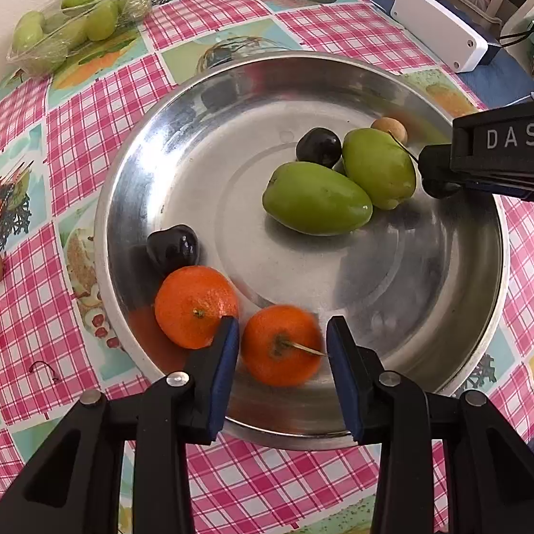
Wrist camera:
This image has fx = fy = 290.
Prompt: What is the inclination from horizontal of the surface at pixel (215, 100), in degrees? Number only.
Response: 60

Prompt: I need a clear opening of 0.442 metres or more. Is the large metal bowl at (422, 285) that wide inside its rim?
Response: No

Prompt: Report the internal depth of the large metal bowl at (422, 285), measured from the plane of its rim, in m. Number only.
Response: 0.031

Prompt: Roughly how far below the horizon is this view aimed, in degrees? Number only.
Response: 78

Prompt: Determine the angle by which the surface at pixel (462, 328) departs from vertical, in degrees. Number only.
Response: 25

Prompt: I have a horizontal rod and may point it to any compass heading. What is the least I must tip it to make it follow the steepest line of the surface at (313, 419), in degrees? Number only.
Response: 62

